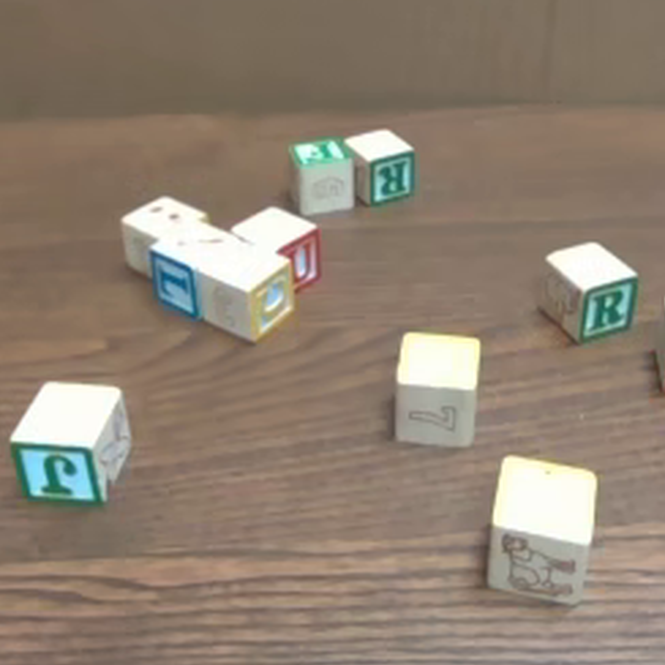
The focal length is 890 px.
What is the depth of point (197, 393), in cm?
36.5
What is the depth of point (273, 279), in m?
0.391
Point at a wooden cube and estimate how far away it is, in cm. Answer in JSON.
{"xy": [74, 434], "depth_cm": 30.1}
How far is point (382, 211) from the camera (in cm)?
49.7
